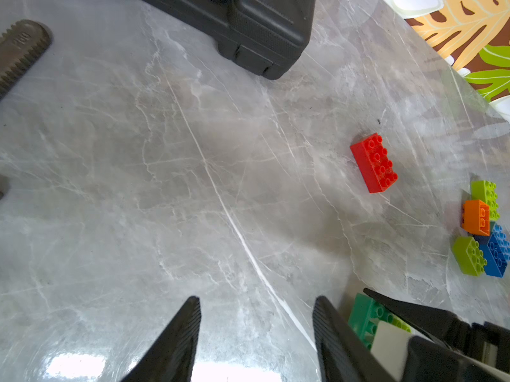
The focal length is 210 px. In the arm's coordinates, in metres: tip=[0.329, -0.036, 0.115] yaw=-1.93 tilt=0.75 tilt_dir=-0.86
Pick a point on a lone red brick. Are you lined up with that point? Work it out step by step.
Lone red brick: at (374, 163)
Spot straight below the gripper: (208, 270)
Gap right in the picture ≈ 0.195 m
Gap up in the picture ≈ 0.107 m
Picture right, in the arm's axes = (cos(yaw), sin(yaw)) = (cos(-1.93), sin(-1.93)) = (-0.352, -0.936)
Picture up, in the arm's axes = (-sin(yaw), cos(yaw)) = (0.936, -0.352)
Move = gap right × picture right + gap up × picture up = 0.195 × (-0.352, -0.936) + 0.107 × (0.936, -0.352) = (0.032, -0.220) m
Target = tip + move = (0.329, -0.036) + (0.032, -0.220) = (0.361, -0.256) m
Length of the move = √(0.032² + (-0.220)²) = 0.222 m
Lined up (within 0.02 m)? 0.222 ≥ 0.02, so no
